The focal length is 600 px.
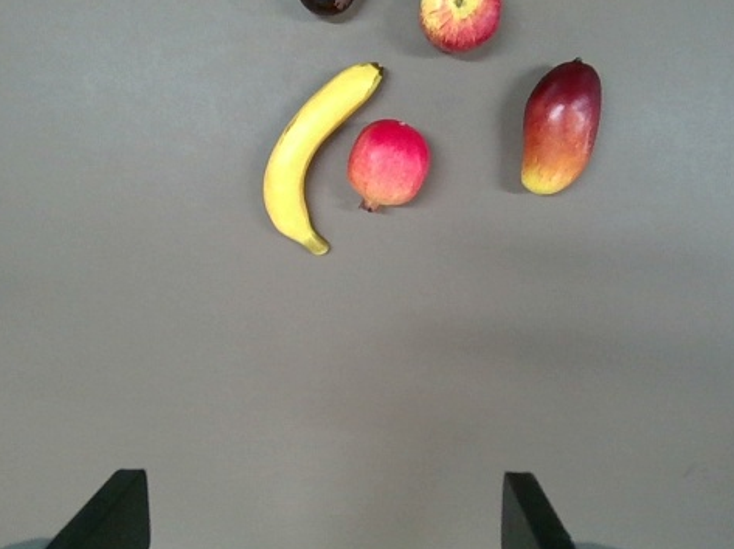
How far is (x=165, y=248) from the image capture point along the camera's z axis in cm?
62.7

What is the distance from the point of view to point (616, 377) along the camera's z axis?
637 mm

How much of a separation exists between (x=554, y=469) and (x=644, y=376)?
14.0 centimetres

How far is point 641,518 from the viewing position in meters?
0.669

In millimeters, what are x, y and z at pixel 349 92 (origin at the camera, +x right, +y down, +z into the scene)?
(-16, -168, 554)

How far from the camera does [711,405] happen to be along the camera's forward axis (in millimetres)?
640

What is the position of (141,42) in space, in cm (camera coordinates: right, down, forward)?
(-22.1, -22.8, 58.7)

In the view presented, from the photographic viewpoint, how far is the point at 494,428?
0.653m

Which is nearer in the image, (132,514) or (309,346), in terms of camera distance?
(132,514)

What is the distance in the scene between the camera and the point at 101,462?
0.679 meters

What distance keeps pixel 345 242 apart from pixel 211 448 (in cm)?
27.8

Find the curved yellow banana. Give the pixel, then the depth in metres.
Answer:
(289, 165), 0.566 metres

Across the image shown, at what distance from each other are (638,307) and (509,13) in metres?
0.322

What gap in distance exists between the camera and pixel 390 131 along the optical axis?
0.537 meters

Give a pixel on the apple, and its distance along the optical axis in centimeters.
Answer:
(463, 6), 51.2 centimeters

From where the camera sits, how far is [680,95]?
1.899 feet

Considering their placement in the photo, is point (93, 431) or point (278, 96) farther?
point (93, 431)

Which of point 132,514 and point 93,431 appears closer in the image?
point 132,514

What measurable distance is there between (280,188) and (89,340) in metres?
0.278
